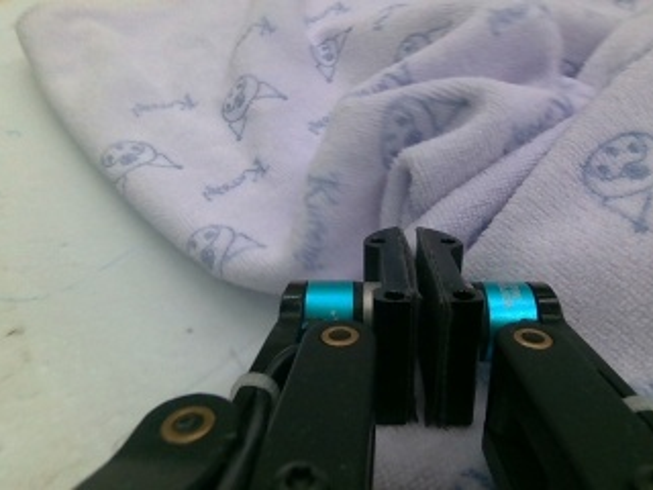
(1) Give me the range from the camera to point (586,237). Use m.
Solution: 0.097 m
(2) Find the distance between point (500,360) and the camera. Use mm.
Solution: 69 mm
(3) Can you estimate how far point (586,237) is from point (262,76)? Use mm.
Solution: 155 mm
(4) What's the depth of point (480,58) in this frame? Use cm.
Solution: 14.5 cm
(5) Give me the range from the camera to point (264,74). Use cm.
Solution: 20.1 cm
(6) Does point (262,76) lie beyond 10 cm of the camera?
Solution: yes
